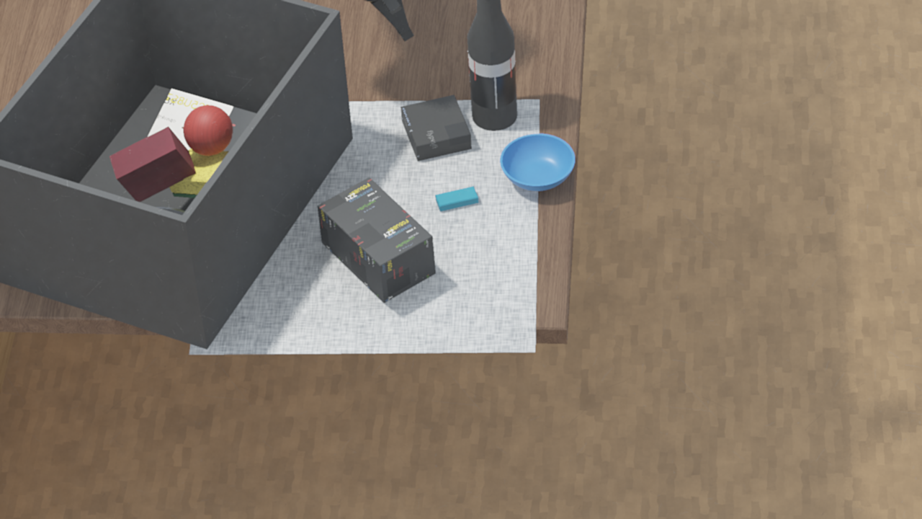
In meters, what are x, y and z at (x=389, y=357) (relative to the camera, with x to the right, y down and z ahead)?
(-0.111, 0.151, 4.135)

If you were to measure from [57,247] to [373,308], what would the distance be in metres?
0.391

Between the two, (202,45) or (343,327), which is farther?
(202,45)

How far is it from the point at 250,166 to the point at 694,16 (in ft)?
5.255

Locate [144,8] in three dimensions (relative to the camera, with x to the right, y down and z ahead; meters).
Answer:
(-0.412, -0.327, 3.490)

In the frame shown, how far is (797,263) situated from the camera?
4233 millimetres

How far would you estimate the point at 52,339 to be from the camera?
13.758 ft

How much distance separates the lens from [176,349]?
4.167 m

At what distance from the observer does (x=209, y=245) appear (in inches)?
125.14

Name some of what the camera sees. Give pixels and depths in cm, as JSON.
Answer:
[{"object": "bowl", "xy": [537, 161], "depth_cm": 345.2}, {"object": "block", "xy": [153, 164], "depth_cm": 331.3}]

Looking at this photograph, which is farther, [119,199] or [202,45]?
[202,45]

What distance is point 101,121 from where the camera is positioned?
347.6 cm

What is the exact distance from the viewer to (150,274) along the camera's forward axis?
3.201 m

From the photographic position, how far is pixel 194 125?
10.935 ft

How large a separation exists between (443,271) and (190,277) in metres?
0.338

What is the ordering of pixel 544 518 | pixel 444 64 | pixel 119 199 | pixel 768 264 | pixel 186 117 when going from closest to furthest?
1. pixel 119 199
2. pixel 186 117
3. pixel 444 64
4. pixel 544 518
5. pixel 768 264

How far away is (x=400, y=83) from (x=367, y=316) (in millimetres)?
422

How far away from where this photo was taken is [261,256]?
3333 mm
